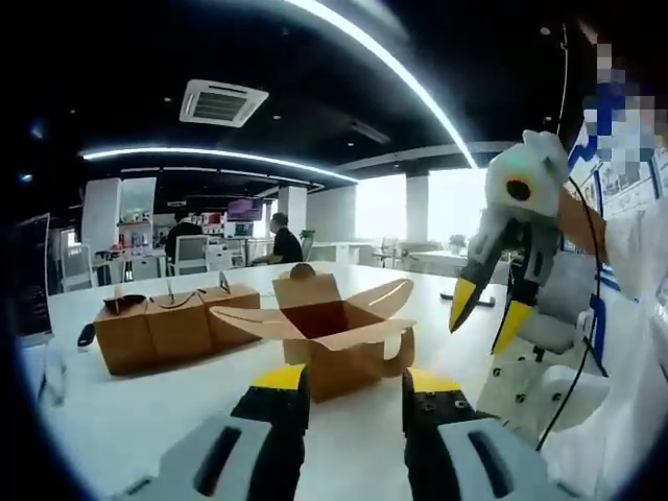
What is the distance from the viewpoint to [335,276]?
961 mm

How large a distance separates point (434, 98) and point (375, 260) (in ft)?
11.597

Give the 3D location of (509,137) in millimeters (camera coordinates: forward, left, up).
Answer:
(2463, -2677, 2200)

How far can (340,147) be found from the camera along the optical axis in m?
3.893

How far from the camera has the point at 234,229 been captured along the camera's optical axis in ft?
10.716

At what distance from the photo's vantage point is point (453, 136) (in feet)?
8.344

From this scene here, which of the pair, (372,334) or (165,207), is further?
(165,207)

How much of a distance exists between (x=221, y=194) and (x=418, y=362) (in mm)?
6639

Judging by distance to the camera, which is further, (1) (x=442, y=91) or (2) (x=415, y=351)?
(1) (x=442, y=91)

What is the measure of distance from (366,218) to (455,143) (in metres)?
2.745

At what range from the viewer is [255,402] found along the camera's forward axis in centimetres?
6.6

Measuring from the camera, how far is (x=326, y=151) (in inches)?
160.23

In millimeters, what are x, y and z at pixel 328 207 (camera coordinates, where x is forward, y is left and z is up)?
(5728, 582, 1640)

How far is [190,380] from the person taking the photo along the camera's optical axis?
0.202 metres

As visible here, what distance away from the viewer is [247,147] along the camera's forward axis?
3.381 meters

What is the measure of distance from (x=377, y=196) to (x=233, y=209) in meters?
3.333

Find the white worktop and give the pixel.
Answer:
(157,418)

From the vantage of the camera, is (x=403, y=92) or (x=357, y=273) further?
(x=403, y=92)
